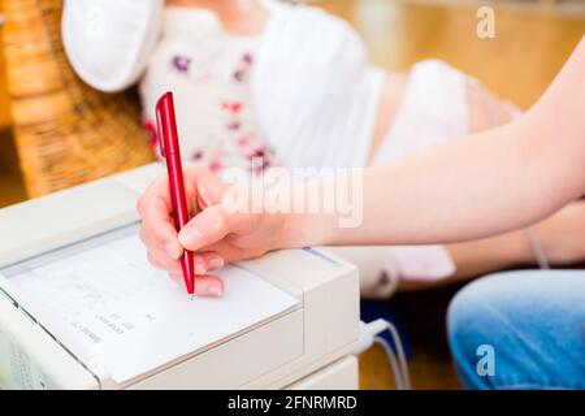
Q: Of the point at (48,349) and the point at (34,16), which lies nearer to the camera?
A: the point at (48,349)
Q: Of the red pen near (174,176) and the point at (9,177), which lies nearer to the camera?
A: the red pen near (174,176)
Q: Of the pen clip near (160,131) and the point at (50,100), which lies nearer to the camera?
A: the pen clip near (160,131)
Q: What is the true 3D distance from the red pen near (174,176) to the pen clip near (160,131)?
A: 3.3 cm
